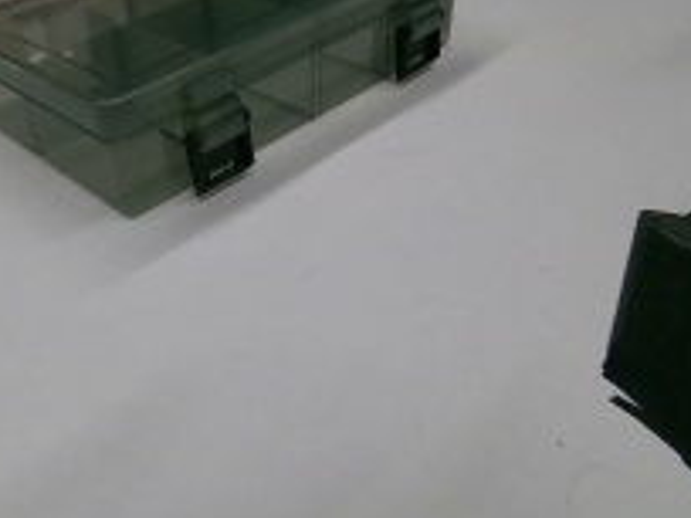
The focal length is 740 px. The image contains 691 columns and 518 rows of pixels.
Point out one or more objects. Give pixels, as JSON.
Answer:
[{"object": "smoky compartment box", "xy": [211, 38]}]

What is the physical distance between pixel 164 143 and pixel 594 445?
0.16 metres

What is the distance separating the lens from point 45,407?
18.9 centimetres

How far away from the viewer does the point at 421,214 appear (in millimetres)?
260

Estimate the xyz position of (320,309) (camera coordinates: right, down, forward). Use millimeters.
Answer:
(-9, 15, 222)

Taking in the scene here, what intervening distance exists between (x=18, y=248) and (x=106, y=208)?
0.04m

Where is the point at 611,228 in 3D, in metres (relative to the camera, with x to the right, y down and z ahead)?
(0.083, -0.010, 0.257)

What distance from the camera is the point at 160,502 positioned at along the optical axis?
0.17 metres

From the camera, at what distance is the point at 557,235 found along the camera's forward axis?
25.3 centimetres

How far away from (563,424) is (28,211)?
0.19 metres

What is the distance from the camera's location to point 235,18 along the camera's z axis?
1.021 ft

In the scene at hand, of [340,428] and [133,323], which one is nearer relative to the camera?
[340,428]

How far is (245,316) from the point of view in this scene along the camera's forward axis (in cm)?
22.0

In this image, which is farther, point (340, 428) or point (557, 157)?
point (557, 157)

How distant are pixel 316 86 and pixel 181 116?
72 millimetres

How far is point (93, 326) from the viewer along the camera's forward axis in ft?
0.70

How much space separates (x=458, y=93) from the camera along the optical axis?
0.33m

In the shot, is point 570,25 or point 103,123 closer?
point 103,123
